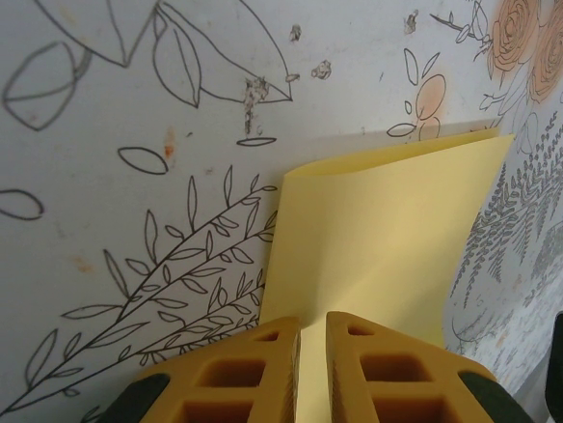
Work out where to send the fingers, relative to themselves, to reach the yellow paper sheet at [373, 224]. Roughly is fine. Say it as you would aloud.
two centimetres right, two centimetres up and one centimetre forward
